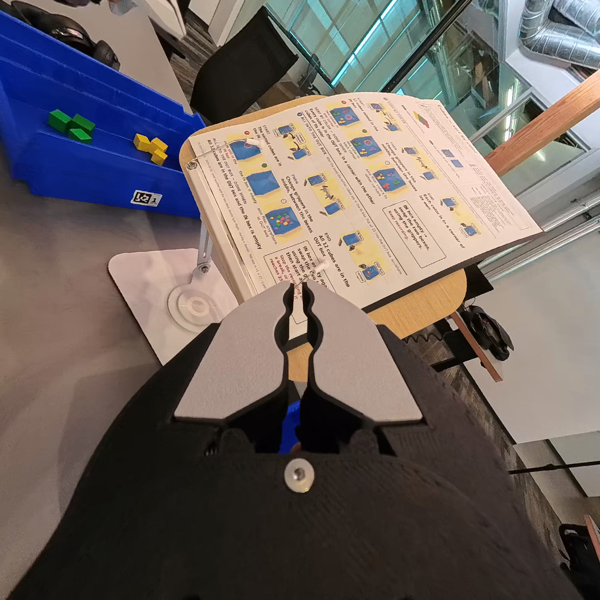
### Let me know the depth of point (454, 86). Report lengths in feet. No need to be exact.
Estimated at 13 feet.

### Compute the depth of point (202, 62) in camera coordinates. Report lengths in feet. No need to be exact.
Roughly 11 feet from the viewpoint.

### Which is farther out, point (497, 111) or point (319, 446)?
That's point (497, 111).

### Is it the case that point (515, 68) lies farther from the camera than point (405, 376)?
Yes

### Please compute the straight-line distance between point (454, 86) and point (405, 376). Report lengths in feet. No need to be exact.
18 feet

